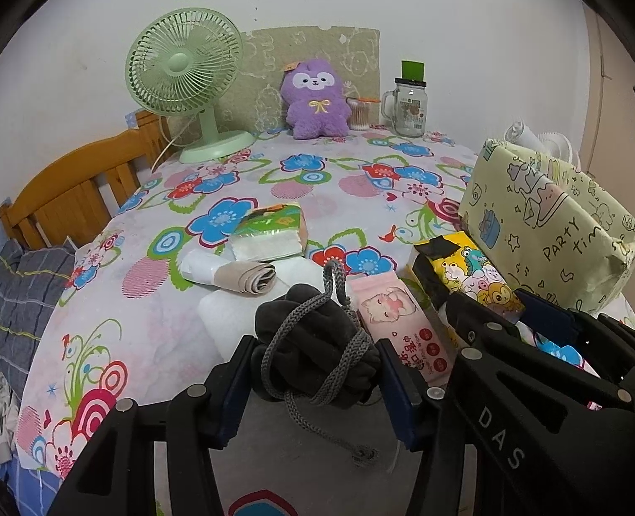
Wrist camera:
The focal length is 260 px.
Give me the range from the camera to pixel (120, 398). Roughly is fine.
0.12 m
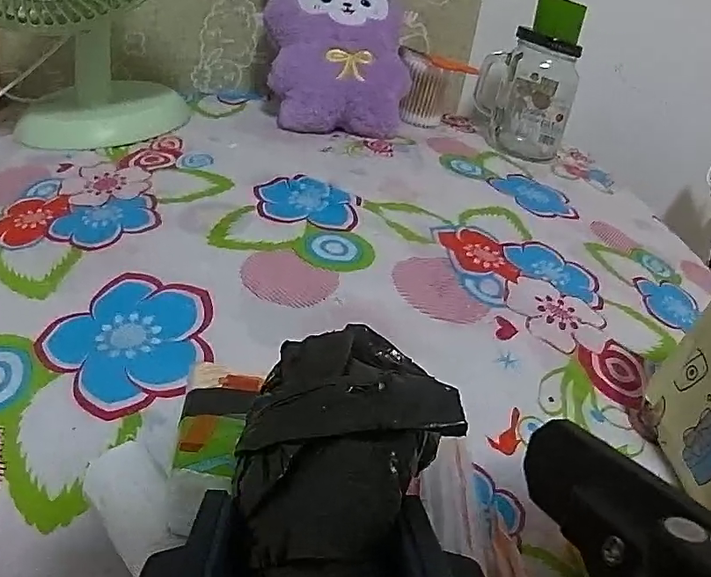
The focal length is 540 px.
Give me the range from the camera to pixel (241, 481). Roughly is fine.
0.11 m
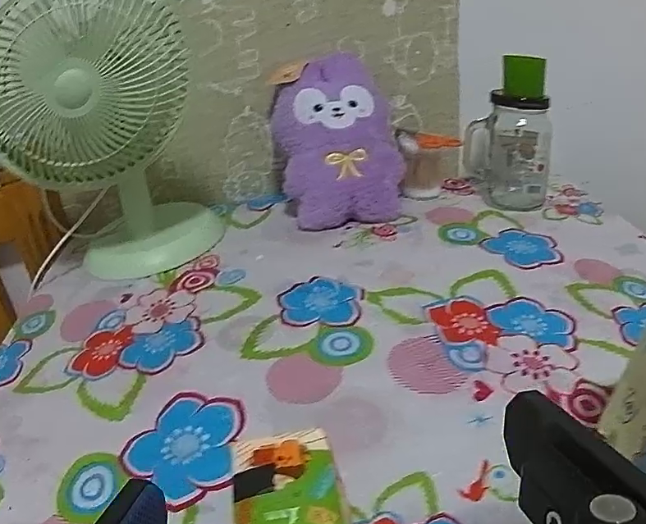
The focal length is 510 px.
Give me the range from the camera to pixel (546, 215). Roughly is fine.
0.57 m
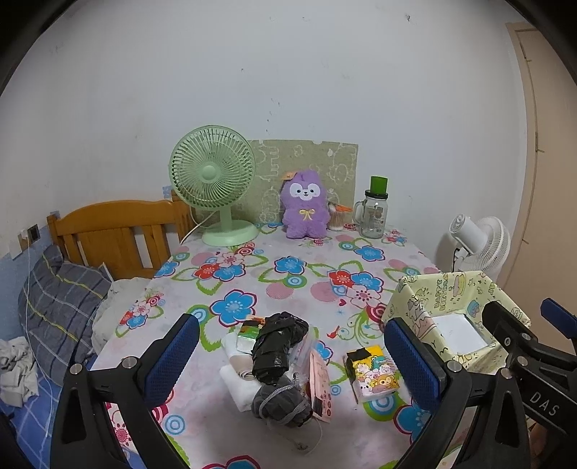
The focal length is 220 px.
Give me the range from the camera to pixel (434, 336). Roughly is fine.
0.19 m
